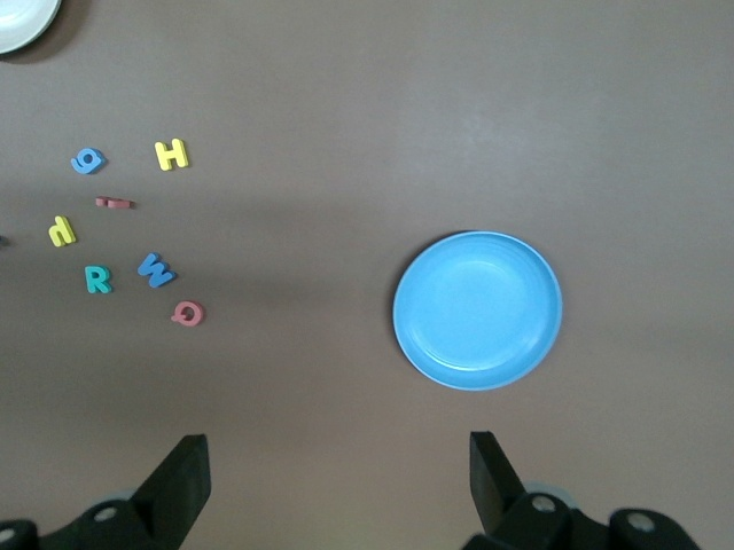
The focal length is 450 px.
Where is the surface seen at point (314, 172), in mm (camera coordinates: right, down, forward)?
(-63, -121, 514)

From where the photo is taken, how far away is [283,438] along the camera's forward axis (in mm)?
594

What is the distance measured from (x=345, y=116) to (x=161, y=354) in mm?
378

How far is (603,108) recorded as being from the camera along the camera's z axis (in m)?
0.490

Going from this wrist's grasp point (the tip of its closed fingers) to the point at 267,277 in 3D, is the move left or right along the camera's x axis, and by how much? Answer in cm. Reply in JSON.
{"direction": "left", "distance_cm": 11.3}

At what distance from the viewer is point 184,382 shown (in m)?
0.578

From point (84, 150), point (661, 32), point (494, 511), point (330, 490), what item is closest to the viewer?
point (494, 511)

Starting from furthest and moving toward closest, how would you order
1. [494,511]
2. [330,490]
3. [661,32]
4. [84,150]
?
[330,490] → [84,150] → [661,32] → [494,511]

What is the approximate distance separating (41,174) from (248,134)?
25.4cm

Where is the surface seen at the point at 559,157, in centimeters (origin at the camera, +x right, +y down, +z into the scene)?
(21.6, -13.6, 50.3)

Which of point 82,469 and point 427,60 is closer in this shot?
point 427,60

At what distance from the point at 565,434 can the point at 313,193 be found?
45.2 cm

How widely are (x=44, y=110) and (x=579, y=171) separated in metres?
0.619

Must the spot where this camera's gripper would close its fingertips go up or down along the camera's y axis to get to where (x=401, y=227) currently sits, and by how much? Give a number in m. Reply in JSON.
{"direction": "up", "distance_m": 0.118}

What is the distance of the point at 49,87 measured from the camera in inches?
19.64

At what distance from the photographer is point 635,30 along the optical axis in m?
0.470

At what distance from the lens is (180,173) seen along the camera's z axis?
517 millimetres

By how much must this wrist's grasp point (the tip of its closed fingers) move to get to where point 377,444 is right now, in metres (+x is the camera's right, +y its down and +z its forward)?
(0.022, 0.164, 0.429)

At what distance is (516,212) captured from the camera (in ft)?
1.703

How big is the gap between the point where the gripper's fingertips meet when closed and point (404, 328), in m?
0.379

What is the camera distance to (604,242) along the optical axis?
1.719 ft

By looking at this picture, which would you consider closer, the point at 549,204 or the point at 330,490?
the point at 549,204

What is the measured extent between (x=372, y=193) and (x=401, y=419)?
296mm

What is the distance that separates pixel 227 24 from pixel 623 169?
47.1 centimetres

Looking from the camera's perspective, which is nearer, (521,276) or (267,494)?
(521,276)

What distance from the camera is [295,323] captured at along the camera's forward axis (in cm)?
55.7

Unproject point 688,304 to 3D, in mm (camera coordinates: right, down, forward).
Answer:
(391, 33, 538)
